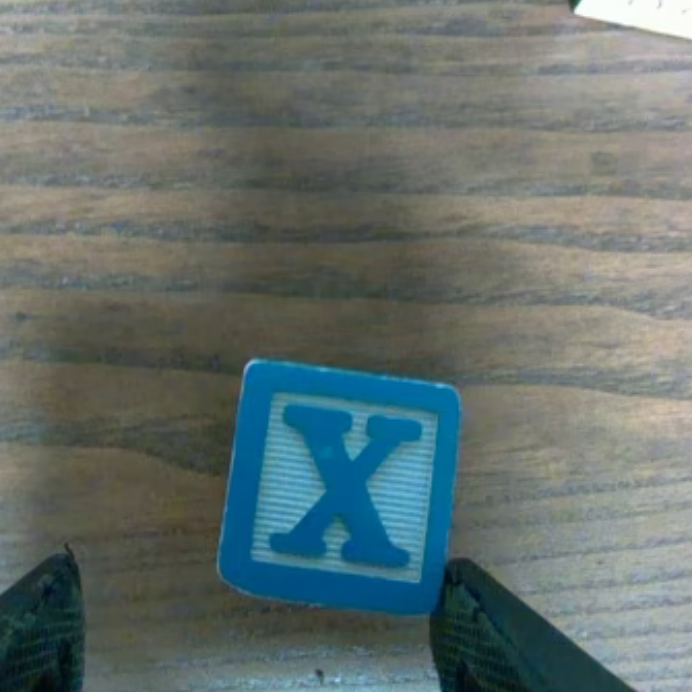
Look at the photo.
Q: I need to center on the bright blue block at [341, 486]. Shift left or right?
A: right
